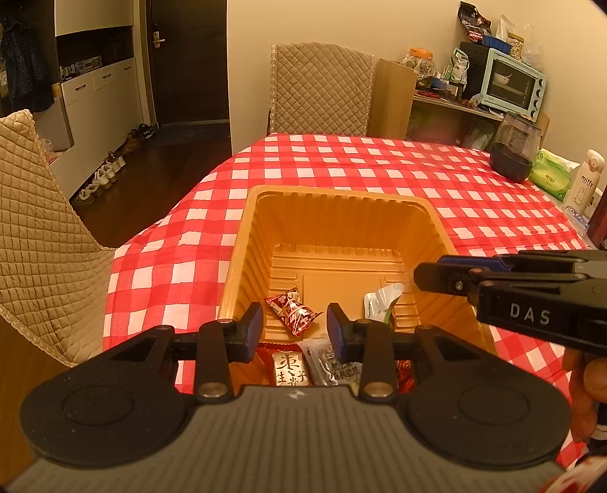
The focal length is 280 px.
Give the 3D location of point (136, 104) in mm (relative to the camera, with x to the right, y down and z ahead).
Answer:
(-1645, -1386, 2338)

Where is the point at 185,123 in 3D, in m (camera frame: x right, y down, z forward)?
(-1.230, -1.292, 2.801)

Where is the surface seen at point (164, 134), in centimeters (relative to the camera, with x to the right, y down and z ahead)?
(-138.3, -109.9, 260.5)

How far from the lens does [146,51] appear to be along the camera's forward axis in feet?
7.03

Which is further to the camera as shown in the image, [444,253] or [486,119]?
[486,119]

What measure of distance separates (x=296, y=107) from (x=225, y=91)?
1926mm

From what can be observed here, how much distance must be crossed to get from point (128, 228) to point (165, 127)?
5.973 ft

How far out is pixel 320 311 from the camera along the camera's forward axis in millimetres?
271

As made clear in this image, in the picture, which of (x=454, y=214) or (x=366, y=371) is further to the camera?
(x=454, y=214)

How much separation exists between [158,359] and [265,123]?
1431mm

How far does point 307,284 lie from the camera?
0.971 feet

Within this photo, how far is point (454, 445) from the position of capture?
37 mm

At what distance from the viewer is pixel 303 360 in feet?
0.67

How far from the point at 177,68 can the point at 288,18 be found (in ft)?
6.49

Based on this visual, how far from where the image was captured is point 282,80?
1.01m

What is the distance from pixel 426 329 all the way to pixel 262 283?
0.20m

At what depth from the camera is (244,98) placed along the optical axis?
1262mm

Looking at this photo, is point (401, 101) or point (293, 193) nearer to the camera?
point (293, 193)

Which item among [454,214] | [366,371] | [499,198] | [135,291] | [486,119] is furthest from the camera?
[486,119]

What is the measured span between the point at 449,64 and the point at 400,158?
3.677ft

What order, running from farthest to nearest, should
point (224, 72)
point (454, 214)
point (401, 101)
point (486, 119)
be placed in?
1. point (224, 72)
2. point (486, 119)
3. point (401, 101)
4. point (454, 214)

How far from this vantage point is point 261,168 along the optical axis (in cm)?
48.1

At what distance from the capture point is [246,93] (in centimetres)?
124.4
